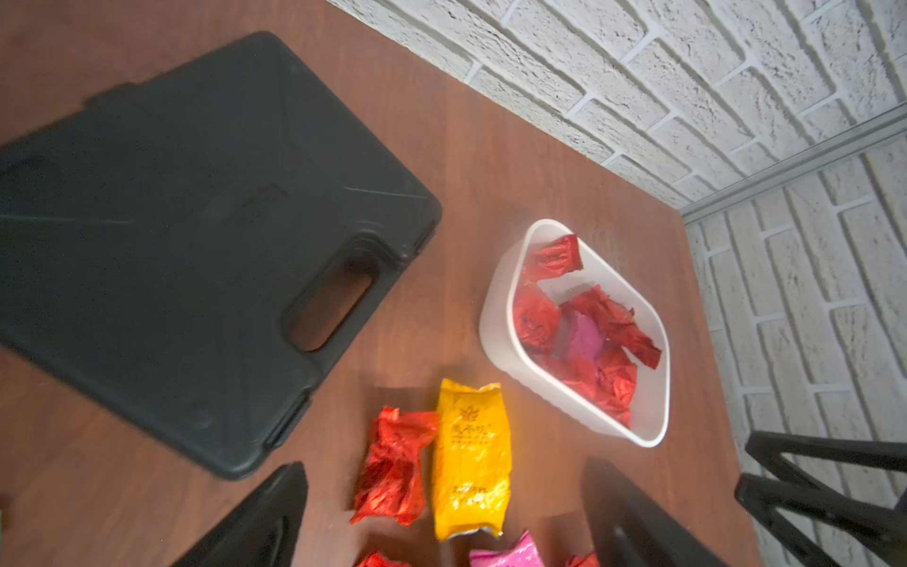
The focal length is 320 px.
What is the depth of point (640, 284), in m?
0.530
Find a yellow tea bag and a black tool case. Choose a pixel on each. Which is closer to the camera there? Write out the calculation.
Yellow tea bag: at (470, 479), depth ~ 25.0 cm
Black tool case: at (187, 203), depth ~ 18.2 cm
Depths: 18.2 < 25.0
Closer: black tool case
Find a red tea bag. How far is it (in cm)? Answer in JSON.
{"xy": [389, 489], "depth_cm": 23.1}
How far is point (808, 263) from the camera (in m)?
0.563
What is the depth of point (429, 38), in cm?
41.1
